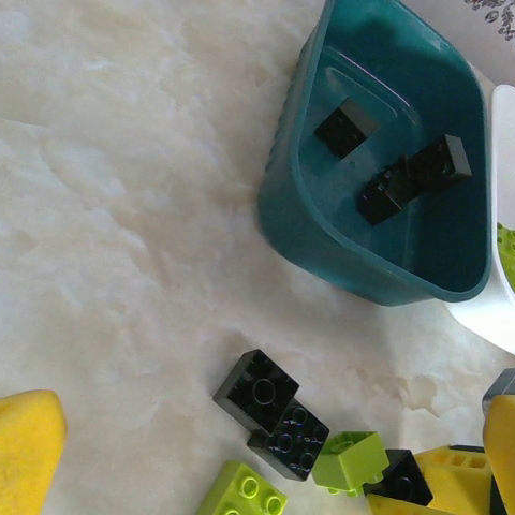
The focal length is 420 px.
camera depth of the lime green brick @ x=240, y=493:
19.8 centimetres
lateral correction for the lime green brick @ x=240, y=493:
left
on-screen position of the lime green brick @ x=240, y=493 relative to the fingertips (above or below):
below
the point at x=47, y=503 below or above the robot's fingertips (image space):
below
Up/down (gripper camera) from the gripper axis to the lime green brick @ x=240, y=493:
down
